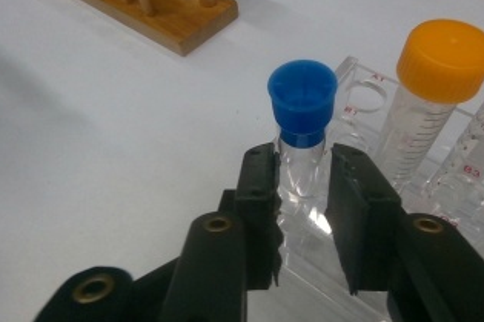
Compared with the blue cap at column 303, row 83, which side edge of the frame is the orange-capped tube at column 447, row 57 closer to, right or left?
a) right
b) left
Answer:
a) right
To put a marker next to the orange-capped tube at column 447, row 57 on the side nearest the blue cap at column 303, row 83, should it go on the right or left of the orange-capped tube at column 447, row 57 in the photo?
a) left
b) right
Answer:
a) left
